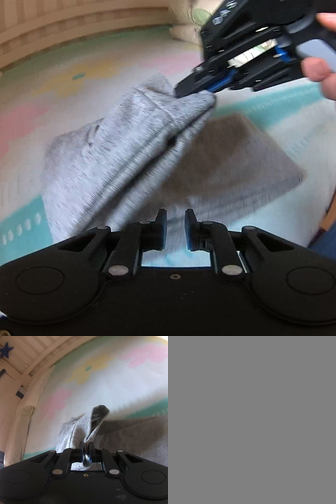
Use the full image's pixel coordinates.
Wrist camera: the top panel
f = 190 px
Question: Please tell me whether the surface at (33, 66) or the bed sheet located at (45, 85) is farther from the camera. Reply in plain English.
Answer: In this photo, of the surface at (33, 66) and the bed sheet located at (45, 85), the more distant one is the surface at (33, 66).

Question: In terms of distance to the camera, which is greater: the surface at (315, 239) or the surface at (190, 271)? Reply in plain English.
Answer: As for the surface at (315, 239) and the surface at (190, 271), the farther away is the surface at (315, 239).

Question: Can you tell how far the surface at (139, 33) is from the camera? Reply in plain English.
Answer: From where the picture was taken, the surface at (139, 33) is about 98.1 centimeters away.

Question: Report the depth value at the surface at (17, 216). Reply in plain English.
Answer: The camera sees the surface at (17, 216) at a depth of 22.1 centimeters.

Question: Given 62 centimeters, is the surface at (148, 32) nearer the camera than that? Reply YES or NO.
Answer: NO.

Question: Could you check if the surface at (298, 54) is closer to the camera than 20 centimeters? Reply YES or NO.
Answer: YES.

